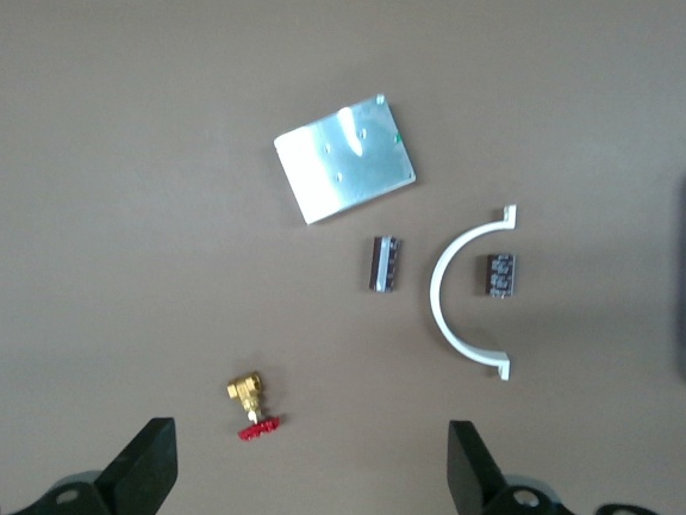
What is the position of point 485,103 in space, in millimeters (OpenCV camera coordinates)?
(163, -176, 532)

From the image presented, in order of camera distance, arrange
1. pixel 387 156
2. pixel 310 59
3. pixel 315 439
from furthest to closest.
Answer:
pixel 315 439
pixel 310 59
pixel 387 156

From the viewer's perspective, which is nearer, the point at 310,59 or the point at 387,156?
the point at 387,156

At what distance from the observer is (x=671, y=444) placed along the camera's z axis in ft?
1.801

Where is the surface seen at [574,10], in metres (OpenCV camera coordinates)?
(0.258, -0.275, 0.519)

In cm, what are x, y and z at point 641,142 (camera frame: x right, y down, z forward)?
(33.8, -13.0, 52.5)

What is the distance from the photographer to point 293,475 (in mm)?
581

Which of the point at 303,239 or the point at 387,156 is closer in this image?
the point at 387,156

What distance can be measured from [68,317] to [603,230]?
66.3 centimetres

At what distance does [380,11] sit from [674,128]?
1.172 feet

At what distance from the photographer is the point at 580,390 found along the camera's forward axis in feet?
1.805

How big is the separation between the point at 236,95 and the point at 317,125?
117mm

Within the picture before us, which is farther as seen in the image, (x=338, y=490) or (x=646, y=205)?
(x=338, y=490)

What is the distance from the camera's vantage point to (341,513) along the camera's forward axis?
581 mm

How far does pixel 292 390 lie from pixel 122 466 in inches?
18.45

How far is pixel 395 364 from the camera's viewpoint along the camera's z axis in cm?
56.2

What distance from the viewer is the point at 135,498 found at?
0.395 ft

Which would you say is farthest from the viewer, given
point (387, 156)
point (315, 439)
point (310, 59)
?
point (315, 439)

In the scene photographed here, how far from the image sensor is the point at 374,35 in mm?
534

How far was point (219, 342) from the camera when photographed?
573 mm

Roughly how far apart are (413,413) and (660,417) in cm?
29.5

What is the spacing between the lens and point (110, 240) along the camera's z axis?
571 mm

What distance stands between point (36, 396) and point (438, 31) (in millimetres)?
675
